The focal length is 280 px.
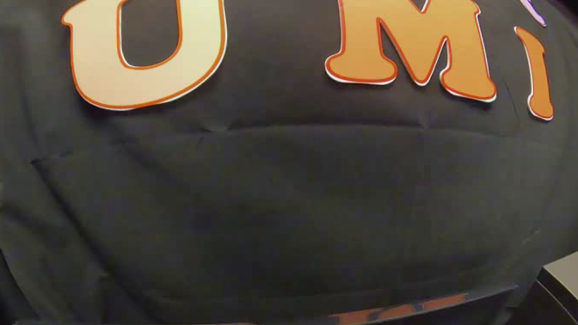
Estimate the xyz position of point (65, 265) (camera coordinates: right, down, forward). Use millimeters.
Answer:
(-510, 232, 451)

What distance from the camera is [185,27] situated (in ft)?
1.297

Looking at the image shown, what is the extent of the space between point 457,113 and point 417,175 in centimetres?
17.2

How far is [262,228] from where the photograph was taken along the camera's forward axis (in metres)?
0.490

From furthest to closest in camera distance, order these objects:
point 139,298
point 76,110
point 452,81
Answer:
point 139,298
point 452,81
point 76,110

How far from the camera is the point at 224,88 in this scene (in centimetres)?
43.1

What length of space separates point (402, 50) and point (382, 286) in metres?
0.555

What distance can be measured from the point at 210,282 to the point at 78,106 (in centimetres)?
48.9

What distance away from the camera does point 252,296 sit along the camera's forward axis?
52.1 centimetres

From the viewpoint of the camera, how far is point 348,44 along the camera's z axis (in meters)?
0.426

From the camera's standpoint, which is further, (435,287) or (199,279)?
(435,287)

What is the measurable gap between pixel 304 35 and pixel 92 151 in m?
0.435

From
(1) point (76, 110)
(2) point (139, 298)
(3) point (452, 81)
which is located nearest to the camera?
(1) point (76, 110)

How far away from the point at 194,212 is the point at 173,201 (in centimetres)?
4.6

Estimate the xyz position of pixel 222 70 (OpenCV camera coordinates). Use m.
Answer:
(-0.099, -0.173, 0.423)

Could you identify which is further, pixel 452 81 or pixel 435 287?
pixel 435 287

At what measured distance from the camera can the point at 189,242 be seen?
48.7cm

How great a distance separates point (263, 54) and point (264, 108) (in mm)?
104

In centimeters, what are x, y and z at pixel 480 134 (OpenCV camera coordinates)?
(39.9, -9.8, 49.4)

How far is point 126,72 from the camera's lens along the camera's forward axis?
0.404 m

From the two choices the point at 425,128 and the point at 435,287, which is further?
the point at 435,287

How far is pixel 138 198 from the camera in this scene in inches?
18.21

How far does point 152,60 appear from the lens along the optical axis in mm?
405
